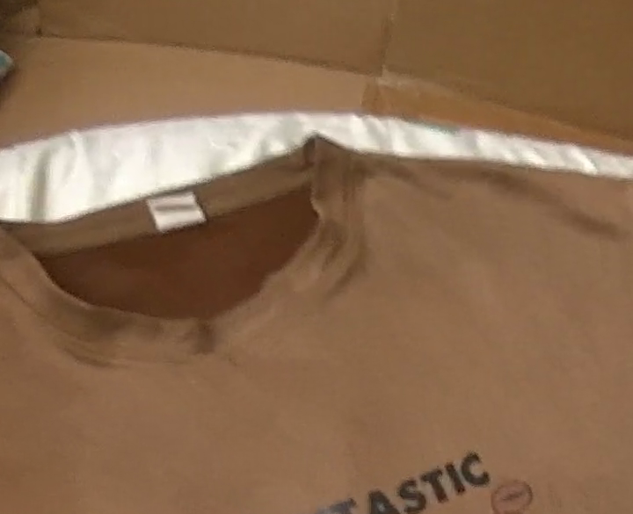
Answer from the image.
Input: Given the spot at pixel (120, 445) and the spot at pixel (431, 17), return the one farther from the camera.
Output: the spot at pixel (431, 17)
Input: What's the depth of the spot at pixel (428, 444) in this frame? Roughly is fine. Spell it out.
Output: twenty-seven centimetres
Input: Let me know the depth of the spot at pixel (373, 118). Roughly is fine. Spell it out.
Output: forty-three centimetres
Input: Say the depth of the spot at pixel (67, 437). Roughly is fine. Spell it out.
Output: twenty-six centimetres
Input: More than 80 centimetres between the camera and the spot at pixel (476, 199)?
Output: no
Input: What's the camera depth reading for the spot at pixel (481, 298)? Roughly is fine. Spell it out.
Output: thirty-three centimetres
